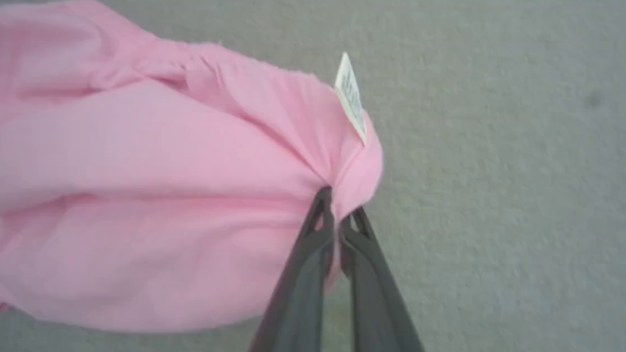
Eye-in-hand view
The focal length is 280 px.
[request] Give the depth of the point at <533, 153> relative to the camera. Report lengths in millimeters. Number only.
[reply] 156
[request] Can you estimate how far the point at <456, 154> is from the point at <189, 67> (millimeters)? Number only.
[reply] 164
[request] Which of these two is further from the camera: the point at <557, 27>, the point at <624, 140>?
[reply] point at <557, 27>
[request] Please tell me the depth of the point at <465, 230> as seen from the camera. Report lengths in millimeters. Number only.
[reply] 144
[request] Depth of the point at <456, 154> from the viewer (millimeters)? Number only.
[reply] 156
[request] The point at <189, 67> — depth (millimeters)? Number only.
[reply] 163
[request] How far is the point at <465, 230> from the point at <613, 287> (millimeters)? Number only.
[reply] 85
